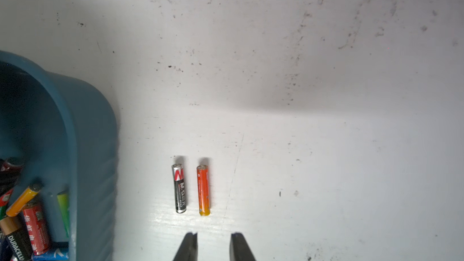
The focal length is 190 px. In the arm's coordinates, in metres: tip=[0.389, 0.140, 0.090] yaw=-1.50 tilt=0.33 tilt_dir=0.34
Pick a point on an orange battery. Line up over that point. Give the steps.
Orange battery: pixel (201, 169)
Going straight down, the gripper lands at: (217, 179)
Error right in the picture ≈ -0.013 m
Error up in the picture ≈ 0.012 m
Picture right, in the arm's axes = (cos(yaw), sin(yaw)) = (cos(-1.50), sin(-1.50)) = (0.071, -0.997)
Picture up, in the arm's axes = (-sin(yaw), cos(yaw)) = (0.997, 0.071)
Move = error right · picture right + error up · picture up = -0.013 · (0.071, -0.997) + 0.012 · (0.997, 0.071) = (0.011, 0.014) m
Target = tip + move = (0.389, 0.140) + (0.011, 0.014) = (0.400, 0.154) m
Length of the move = √(0.011² + 0.014²) = 0.018 m
Lined up before moving (within 0.02 m)? 0.018 < 0.02, so yes
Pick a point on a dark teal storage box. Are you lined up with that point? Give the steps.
Dark teal storage box: pixel (38, 115)
Going straight down, the gripper lands at: (217, 179)
Error right in the picture ≈ -0.172 m
Error up in the picture ≈ 0.054 m
Picture right, in the arm's axes = (cos(yaw), sin(yaw)) = (cos(-1.50), sin(-1.50)) = (0.071, -0.997)
Picture up, in the arm's axes = (-sin(yaw), cos(yaw)) = (0.997, 0.071)
Move = error right · picture right + error up · picture up = -0.172 · (0.071, -0.997) + 0.054 · (0.997, 0.071) = (0.042, 0.175) m
Target = tip + move = (0.389, 0.140) + (0.042, 0.175) = (0.431, 0.315) m
Length of the move = √(0.042² + 0.175²) = 0.180 m
Lined up (within 0.02 m)? 0.180 ≥ 0.02, so no
